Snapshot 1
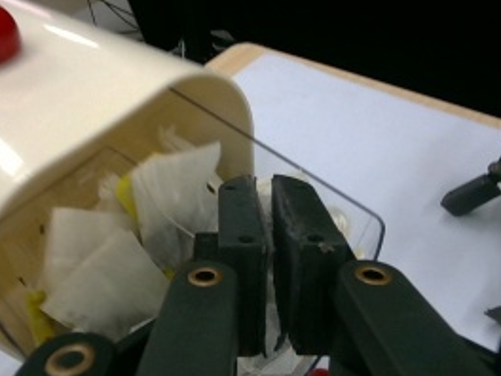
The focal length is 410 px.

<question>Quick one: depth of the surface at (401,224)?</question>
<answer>About 35.5 centimetres</answer>
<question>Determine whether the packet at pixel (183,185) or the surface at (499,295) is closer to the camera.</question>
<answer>The packet at pixel (183,185)</answer>
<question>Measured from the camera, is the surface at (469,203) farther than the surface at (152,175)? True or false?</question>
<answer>True</answer>
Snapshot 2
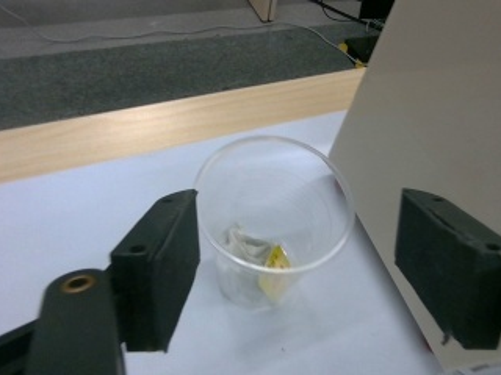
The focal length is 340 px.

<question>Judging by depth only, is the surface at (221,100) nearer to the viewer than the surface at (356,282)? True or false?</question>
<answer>False</answer>
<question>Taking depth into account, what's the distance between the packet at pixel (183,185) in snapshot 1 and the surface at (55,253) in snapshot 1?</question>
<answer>About 5.1 centimetres</answer>
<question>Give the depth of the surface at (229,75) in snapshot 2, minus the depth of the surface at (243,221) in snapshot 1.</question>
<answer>125.5 centimetres</answer>
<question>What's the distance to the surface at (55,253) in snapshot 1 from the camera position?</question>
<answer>About 14.3 centimetres</answer>
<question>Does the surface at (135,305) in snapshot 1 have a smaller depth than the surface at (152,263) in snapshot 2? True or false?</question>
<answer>False</answer>
